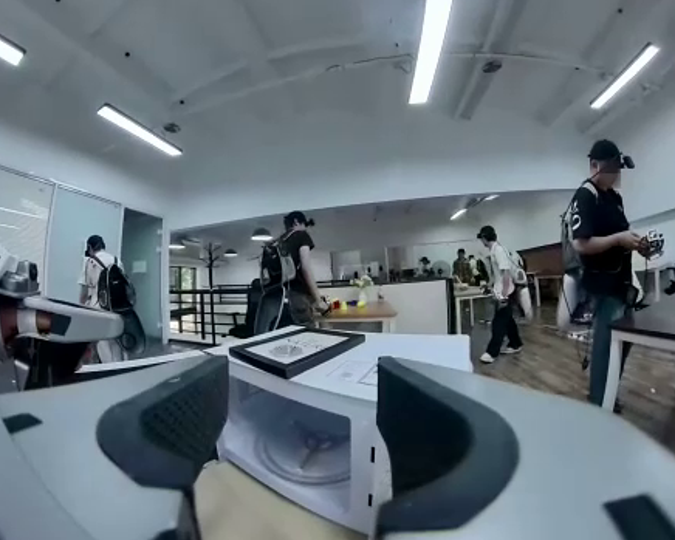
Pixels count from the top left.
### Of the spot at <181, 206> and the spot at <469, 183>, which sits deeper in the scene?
The spot at <181, 206>.

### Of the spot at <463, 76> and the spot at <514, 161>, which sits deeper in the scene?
The spot at <514, 161>.

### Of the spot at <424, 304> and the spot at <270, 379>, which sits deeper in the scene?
The spot at <424, 304>.

